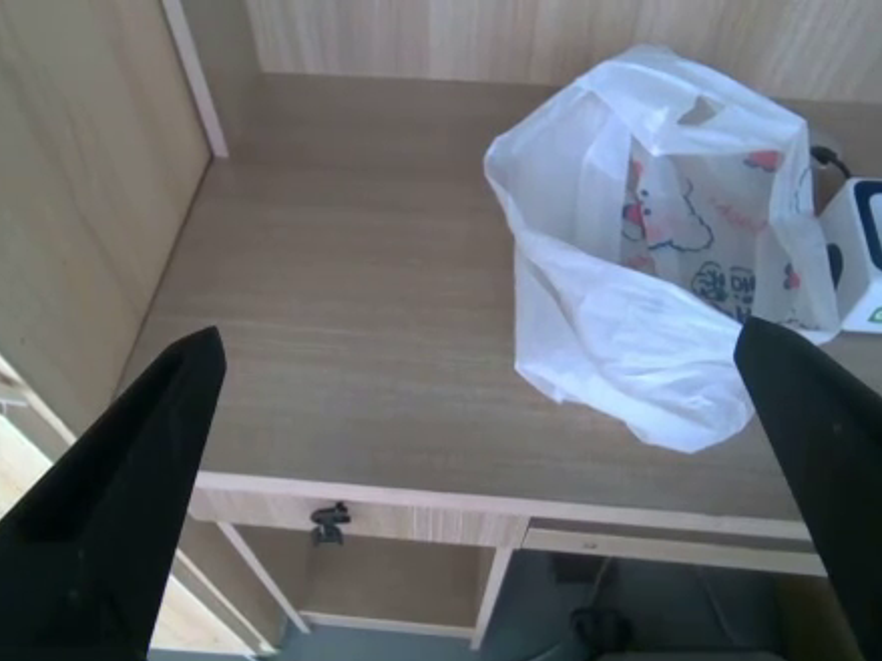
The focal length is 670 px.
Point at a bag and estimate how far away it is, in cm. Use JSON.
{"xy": [649, 177], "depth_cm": 59.0}
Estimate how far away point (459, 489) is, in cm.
44.3
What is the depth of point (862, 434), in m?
0.092
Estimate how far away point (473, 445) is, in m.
0.462
